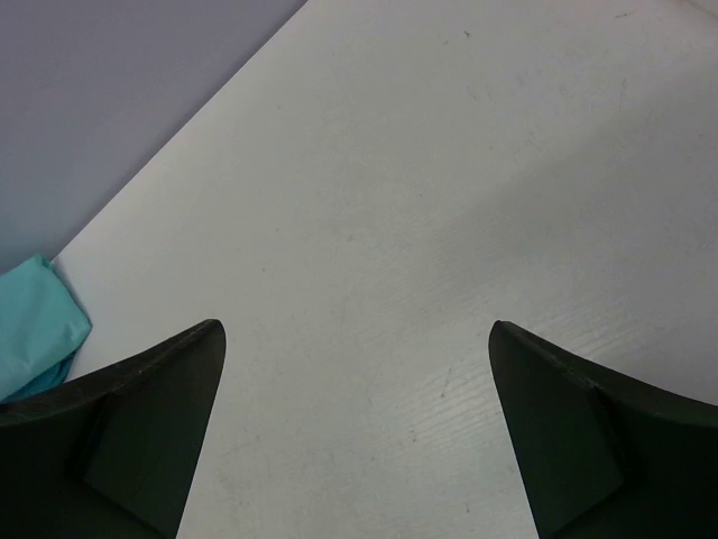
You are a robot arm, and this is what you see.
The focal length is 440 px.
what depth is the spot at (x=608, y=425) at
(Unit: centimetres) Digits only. 7.6
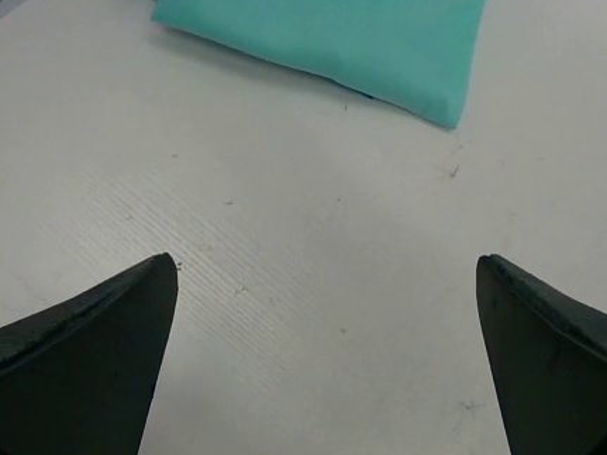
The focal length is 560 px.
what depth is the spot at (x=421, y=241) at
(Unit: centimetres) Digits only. 39.6
